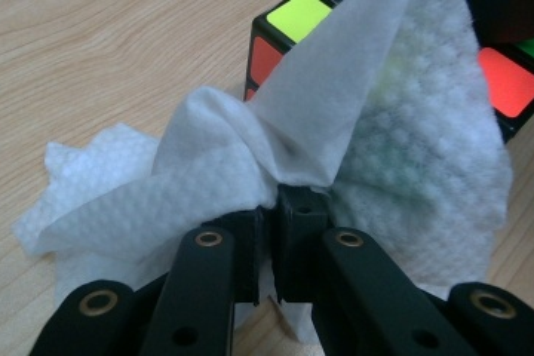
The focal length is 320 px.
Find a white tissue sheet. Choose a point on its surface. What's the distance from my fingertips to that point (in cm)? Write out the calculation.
Where the fingertips would meet: at (257, 199), depth ≈ 11.4 cm
White tissue sheet: at (368, 114), depth ≈ 5.6 cm
Ahead = object depth − fingertip depth = 5.6 − 11.4 = -5.8 cm
Right of the fingertips ≈ 1.5 cm
Down from the fingertips ≈ -1.9 cm
Total distance = √(ahead² + right² + down²) = √((-5.8)² + 1.5² + (-1.9)²) = 6.3 cm
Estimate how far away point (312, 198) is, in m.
0.066
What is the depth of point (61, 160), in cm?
11.0
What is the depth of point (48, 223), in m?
0.097
